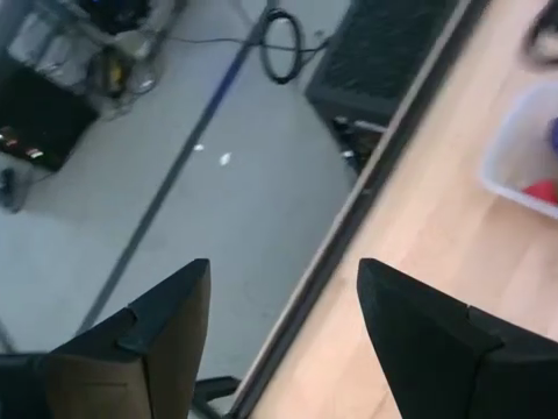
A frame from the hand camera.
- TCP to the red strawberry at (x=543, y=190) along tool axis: 25 cm
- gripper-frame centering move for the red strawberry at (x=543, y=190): right 27 cm, then down 5 cm
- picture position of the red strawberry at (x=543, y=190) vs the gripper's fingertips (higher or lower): higher
